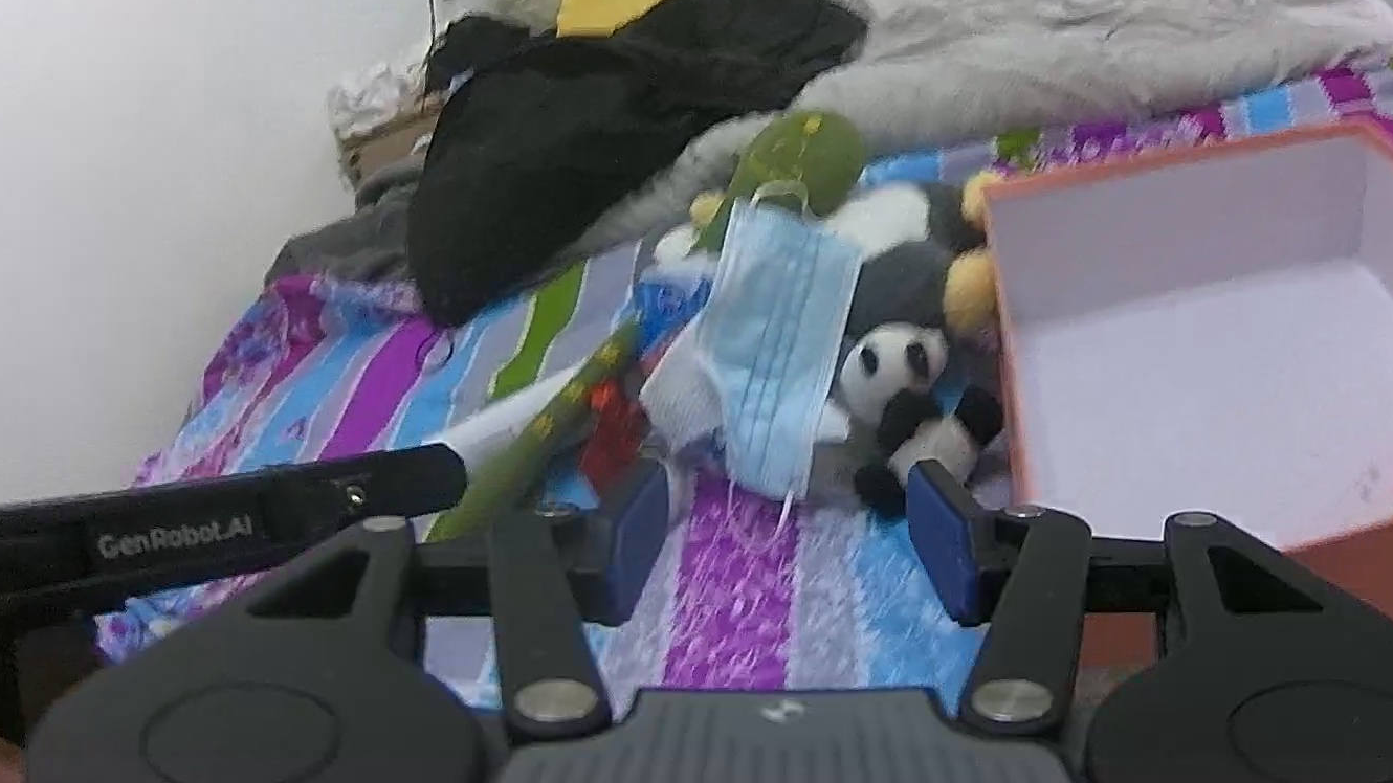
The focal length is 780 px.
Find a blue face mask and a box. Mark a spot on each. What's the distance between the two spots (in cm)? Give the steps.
Blue face mask: pixel (771, 327), depth ≈ 49.3 cm
Box: pixel (1254, 331), depth ≈ 47.7 cm
Gap across the image ≈ 33.8 cm
Depth gap = 49.3 - 47.7 = 1.6 cm
Total distance = √(gap across the image² + depth gap²) = √(33.8² + 1.6²) = 33.8 cm
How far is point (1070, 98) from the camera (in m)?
0.736
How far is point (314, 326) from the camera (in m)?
0.901
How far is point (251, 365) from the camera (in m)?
0.901
